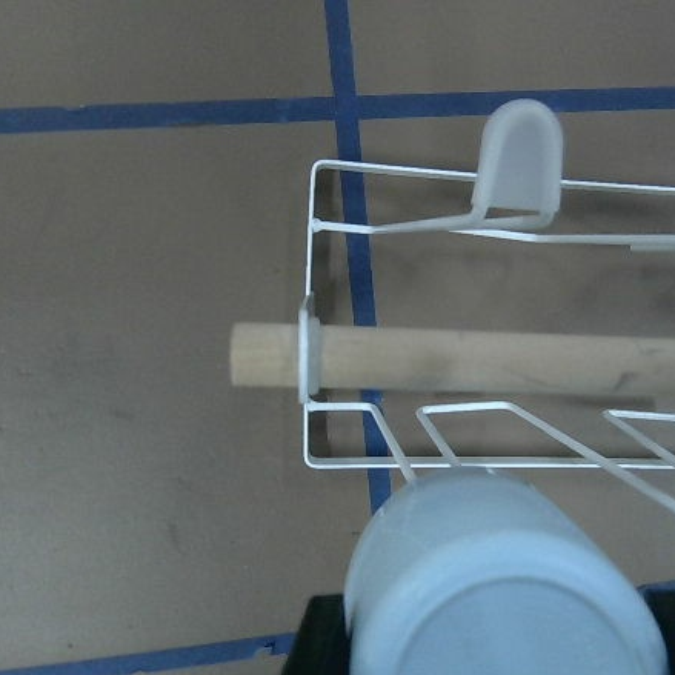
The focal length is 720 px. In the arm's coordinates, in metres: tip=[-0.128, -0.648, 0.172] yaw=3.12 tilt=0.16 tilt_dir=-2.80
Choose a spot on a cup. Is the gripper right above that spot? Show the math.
Cup: at (505, 615)
Where the gripper would land: (492, 626)
Offset right in the image ~ -0.005 m
Offset up in the image ~ 0.017 m
Image right, in the arm's axes = (cos(yaw), sin(yaw)) = (cos(3.12), sin(3.12)) = (-1.000, 0.022)
Image up, in the arm's axes = (-sin(yaw), cos(yaw)) = (-0.022, -1.000)
Move = offset right * image right + offset up * image up = -0.005 * (-1.000, 0.022) + 0.017 * (-0.022, -1.000) = (0.005, -0.017) m
Goal = tip + move = (-0.128, -0.648) + (0.005, -0.017) = (-0.123, -0.665) m
Length of the move = sqrt(0.005**2 + (-0.017)**2) = 0.018 m
Lined up (within 0.02 m)? 0.018 < 0.02, so yes
